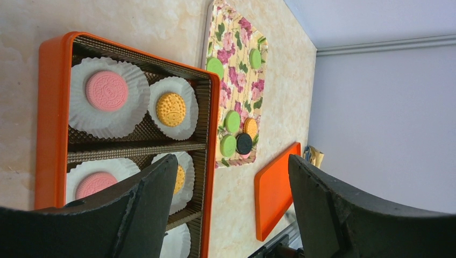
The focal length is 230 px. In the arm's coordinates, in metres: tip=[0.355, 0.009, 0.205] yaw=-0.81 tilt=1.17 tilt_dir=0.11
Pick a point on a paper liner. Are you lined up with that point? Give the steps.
Paper liner: pixel (108, 124)
Going straight down, the gripper lands at: (100, 141)
Gap right in the picture ~ 0.012 m
Gap up in the picture ~ 0.017 m
Picture right, in the arm's axes = (cos(yaw), sin(yaw)) = (cos(-0.81), sin(-0.81)) = (0.689, -0.724)
Picture up, in the arm's axes = (-sin(yaw), cos(yaw)) = (0.724, 0.689)
Move = gap right * picture right + gap up * picture up = 0.012 * (0.689, -0.724) + 0.017 * (0.724, 0.689) = (0.021, 0.003) m
New position = tip + move = (0.355, 0.009) + (0.021, 0.003) = (0.376, 0.012) m
Distance to move = sqrt(0.021**2 + 0.003**2) = 0.021 m
Lined up (within 0.02 m)? 0.021 >= 0.02, so no
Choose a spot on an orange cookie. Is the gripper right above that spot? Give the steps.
Orange cookie: pixel (170, 104)
Going straight down, the gripper lands at: (100, 141)
Gap right in the picture ~ 0.095 m
Gap up in the picture ~ 0.045 m
Picture right, in the arm's axes = (cos(yaw), sin(yaw)) = (cos(-0.81), sin(-0.81)) = (0.689, -0.724)
Picture up, in the arm's axes = (-sin(yaw), cos(yaw)) = (0.724, 0.689)
Move = gap right * picture right + gap up * picture up = 0.095 * (0.689, -0.724) + 0.045 * (0.724, 0.689) = (0.098, -0.038) m
New position = tip + move = (0.355, 0.009) + (0.098, -0.038) = (0.453, -0.029) m
Distance to move = sqrt(0.098**2 + (-0.038)**2) = 0.105 m
Lined up (within 0.02 m)? 0.105 >= 0.02, so no
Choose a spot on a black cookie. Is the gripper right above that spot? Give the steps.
Black cookie: pixel (244, 142)
Going straight down, the gripper lands at: (100, 141)
Gap right in the picture ~ 0.298 m
Gap up in the picture ~ -0.027 m
Picture right, in the arm's axes = (cos(yaw), sin(yaw)) = (cos(-0.81), sin(-0.81)) = (0.689, -0.724)
Picture up, in the arm's axes = (-sin(yaw), cos(yaw)) = (0.724, 0.689)
Move = gap right * picture right + gap up * picture up = 0.298 * (0.689, -0.724) + (-0.027) * (0.724, 0.689) = (0.186, -0.234) m
New position = tip + move = (0.355, 0.009) + (0.186, -0.234) = (0.541, -0.225) m
Distance to move = sqrt(0.186**2 + (-0.234)**2) = 0.299 m
Lined up (within 0.02 m)? 0.299 >= 0.02, so no
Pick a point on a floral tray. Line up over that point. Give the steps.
Floral tray: pixel (235, 37)
Going straight down, the gripper lands at: (100, 141)
Gap right in the picture ~ 0.267 m
Gap up in the picture ~ 0.186 m
Picture right, in the arm's axes = (cos(yaw), sin(yaw)) = (cos(-0.81), sin(-0.81)) = (0.689, -0.724)
Picture up, in the arm's axes = (-sin(yaw), cos(yaw)) = (0.724, 0.689)
Move = gap right * picture right + gap up * picture up = 0.267 * (0.689, -0.724) + 0.186 * (0.724, 0.689) = (0.319, -0.065) m
New position = tip + move = (0.355, 0.009) + (0.319, -0.065) = (0.674, -0.056) m
Distance to move = sqrt(0.319**2 + (-0.065)**2) = 0.326 m
Lined up before moving (within 0.02 m)? 0.326 >= 0.02, so no
